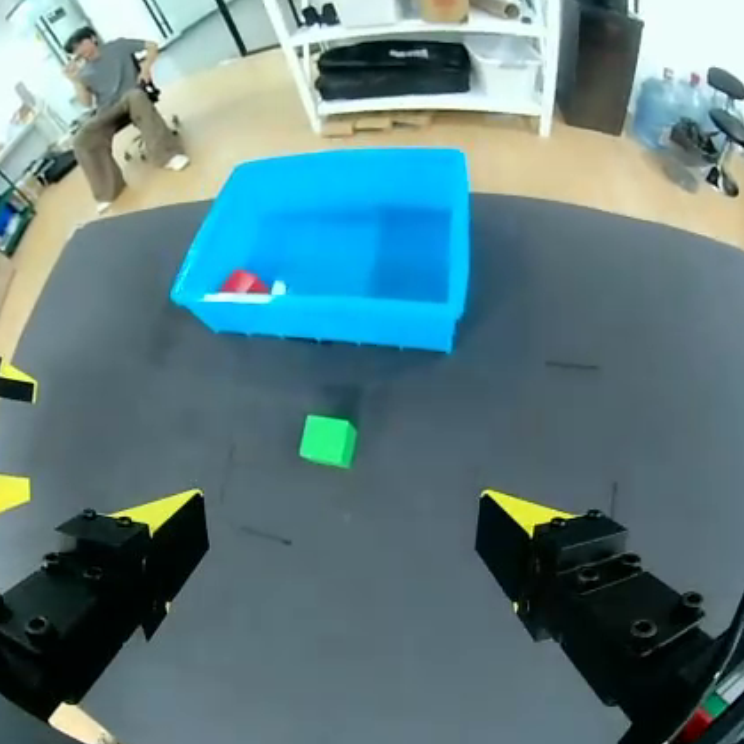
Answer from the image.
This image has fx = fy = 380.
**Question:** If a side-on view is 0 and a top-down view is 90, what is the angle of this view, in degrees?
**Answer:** 67°.

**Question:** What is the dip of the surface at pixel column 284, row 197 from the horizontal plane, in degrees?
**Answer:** 84°.

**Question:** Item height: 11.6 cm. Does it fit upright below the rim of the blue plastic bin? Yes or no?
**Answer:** No.

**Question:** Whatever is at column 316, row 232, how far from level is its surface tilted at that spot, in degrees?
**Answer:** 2°.

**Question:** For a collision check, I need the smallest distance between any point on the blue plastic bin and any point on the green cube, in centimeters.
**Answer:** 6.1 cm.

